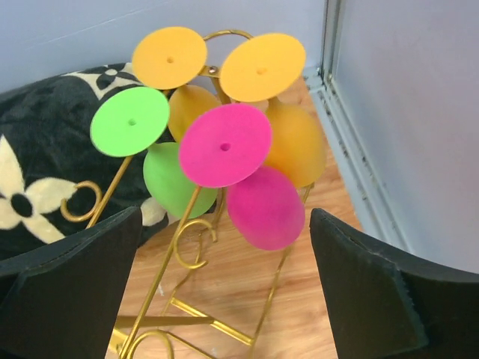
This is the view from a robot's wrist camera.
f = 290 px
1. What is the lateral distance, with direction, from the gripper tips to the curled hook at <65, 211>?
Just about 9.2 inches left.
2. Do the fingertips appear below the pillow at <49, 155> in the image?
Yes.
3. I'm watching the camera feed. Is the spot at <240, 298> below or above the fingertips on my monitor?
The spot at <240, 298> appears below the fingertips in the 2D image.
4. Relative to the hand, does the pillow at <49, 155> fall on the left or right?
left
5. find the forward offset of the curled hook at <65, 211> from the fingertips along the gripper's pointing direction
Estimated 5.7 inches.
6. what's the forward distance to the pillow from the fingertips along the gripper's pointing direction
Something like 8.1 inches.
